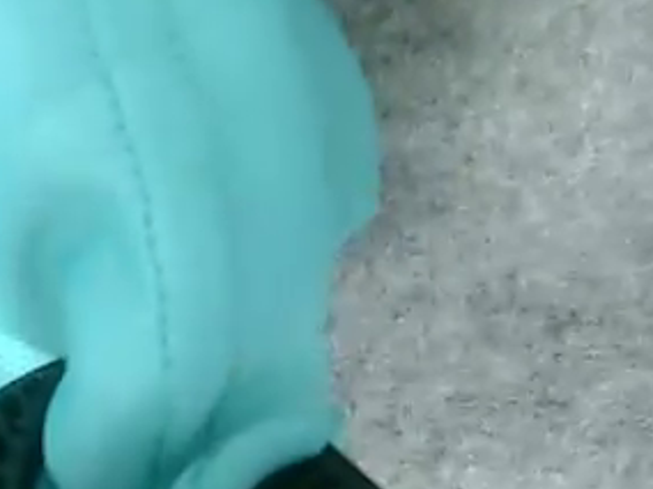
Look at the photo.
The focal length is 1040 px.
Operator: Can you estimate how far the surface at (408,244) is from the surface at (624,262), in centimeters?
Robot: Close to 3.2cm.
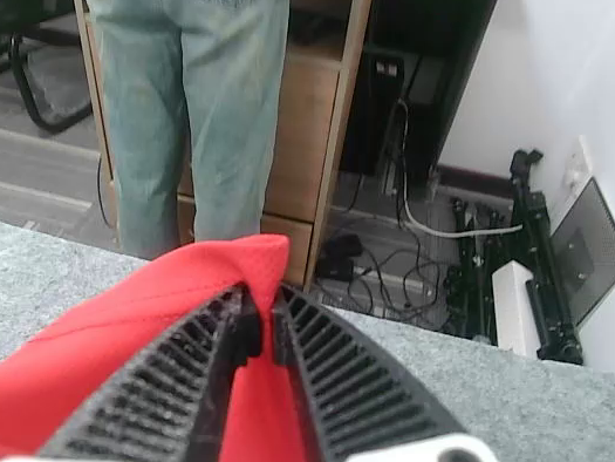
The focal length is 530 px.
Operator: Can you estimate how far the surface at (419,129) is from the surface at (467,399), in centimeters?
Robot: Close to 130.0cm.
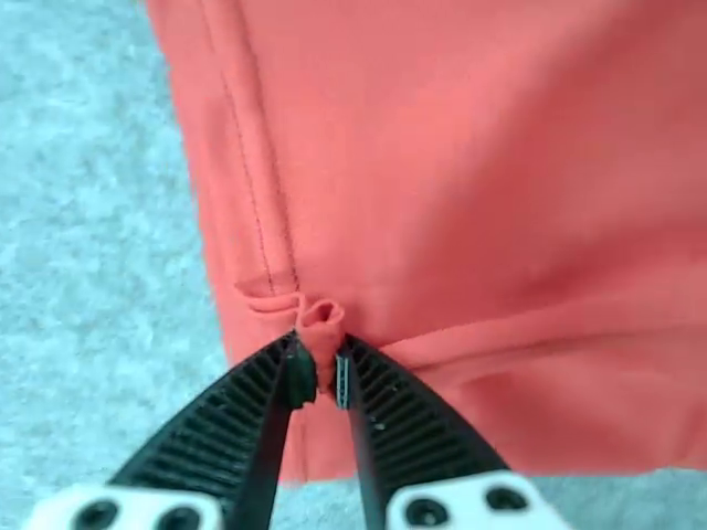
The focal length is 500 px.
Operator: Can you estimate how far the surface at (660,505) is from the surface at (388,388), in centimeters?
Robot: Close to 13.8cm.
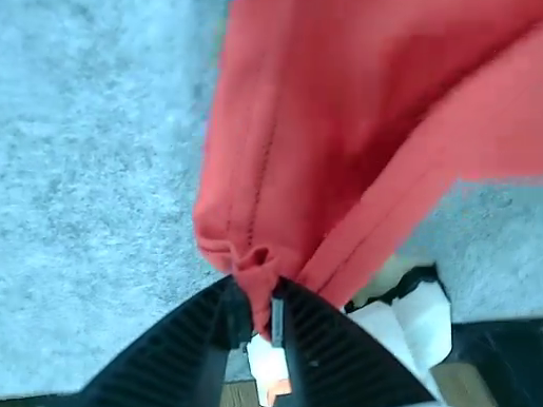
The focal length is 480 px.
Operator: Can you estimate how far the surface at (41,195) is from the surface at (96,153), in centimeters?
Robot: Close to 2.5cm.
